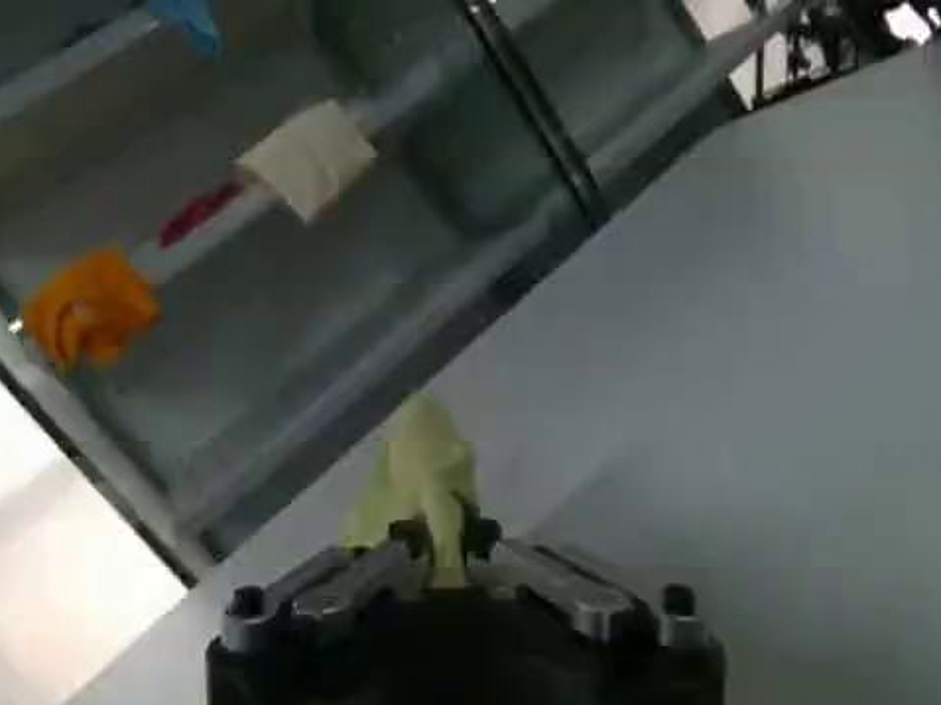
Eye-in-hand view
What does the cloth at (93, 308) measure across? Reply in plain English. I'd estimate 18.7 centimeters.
